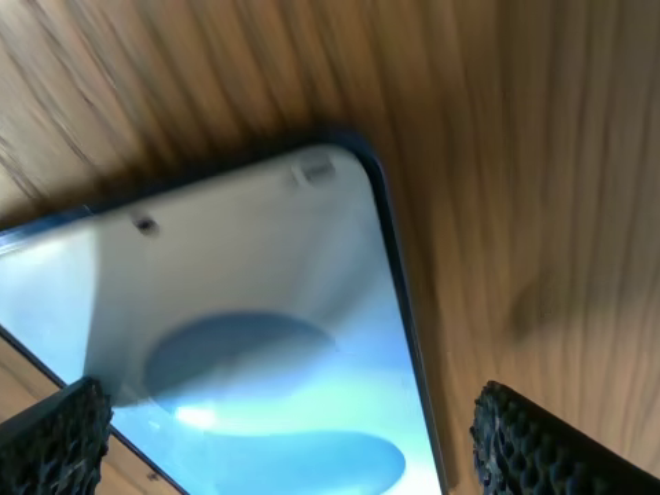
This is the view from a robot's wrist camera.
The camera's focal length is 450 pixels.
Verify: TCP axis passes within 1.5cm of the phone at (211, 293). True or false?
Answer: False
